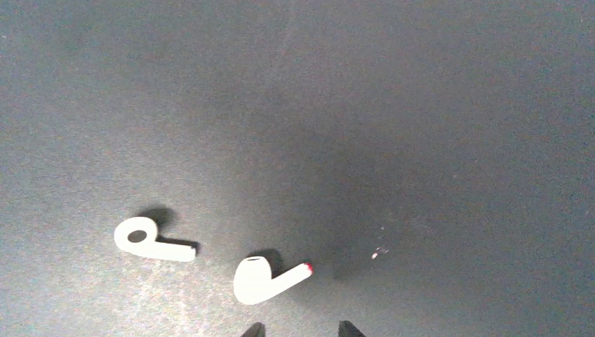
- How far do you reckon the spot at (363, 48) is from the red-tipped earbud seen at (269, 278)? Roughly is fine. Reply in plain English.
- The red-tipped earbud seen at (269, 278) lies at a distance from the spot at (363, 48) of about 11 centimeters.
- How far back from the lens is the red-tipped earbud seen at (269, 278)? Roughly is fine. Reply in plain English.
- The red-tipped earbud seen at (269, 278) is at a depth of 13 centimeters.
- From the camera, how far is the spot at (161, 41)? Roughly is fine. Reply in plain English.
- From where the picture was taken, the spot at (161, 41) is about 13 centimeters away.
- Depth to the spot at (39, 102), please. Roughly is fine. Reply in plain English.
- The estimated depth of the spot at (39, 102) from the camera is 13 centimeters.
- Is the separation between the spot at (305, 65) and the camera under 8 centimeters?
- Nope
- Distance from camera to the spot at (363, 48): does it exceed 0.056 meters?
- Yep
